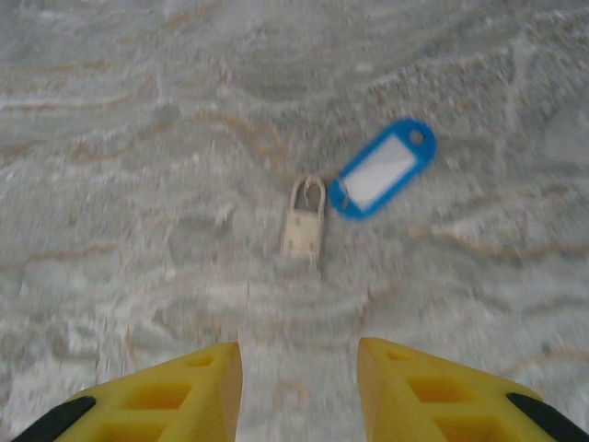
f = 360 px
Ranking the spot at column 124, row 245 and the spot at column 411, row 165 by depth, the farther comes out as the spot at column 124, row 245.
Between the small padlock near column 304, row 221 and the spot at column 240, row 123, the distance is 5 cm.
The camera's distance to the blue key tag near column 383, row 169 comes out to 14 cm.
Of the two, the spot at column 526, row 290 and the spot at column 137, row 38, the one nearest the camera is the spot at column 526, row 290.
